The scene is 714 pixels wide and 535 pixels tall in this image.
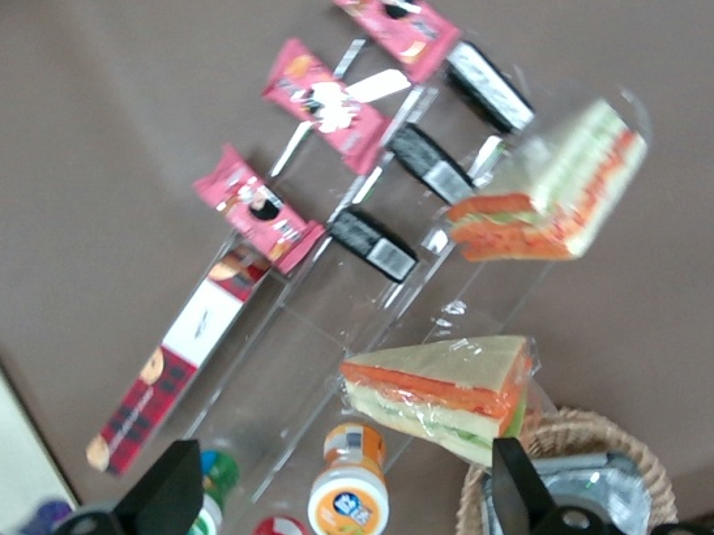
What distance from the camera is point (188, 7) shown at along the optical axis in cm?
50.7

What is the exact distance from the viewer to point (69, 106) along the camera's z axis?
0.534m

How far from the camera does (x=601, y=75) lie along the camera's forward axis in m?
0.492

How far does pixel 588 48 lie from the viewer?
19.21 inches

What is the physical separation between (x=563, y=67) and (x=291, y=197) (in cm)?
30.6

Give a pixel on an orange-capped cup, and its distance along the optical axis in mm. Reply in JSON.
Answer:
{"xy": [347, 488], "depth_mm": 338}

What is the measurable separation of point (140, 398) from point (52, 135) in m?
0.295

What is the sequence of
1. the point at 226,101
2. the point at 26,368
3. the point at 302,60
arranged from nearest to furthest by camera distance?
the point at 302,60 < the point at 226,101 < the point at 26,368

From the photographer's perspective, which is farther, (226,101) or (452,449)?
(226,101)

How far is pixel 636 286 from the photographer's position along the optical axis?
0.529 metres

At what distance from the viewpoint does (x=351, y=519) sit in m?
0.341

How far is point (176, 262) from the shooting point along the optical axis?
557mm

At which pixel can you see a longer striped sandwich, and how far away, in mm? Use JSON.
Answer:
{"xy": [443, 393], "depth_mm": 328}

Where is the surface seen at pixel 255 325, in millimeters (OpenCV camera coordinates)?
(-111, 64, 560)

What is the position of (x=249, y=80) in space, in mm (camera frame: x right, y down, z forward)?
(-108, -190, 516)

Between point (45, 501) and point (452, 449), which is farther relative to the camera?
point (45, 501)

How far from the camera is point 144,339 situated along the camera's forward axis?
1.893 ft

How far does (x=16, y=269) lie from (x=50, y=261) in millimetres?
41

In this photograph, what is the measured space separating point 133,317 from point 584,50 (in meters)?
0.555
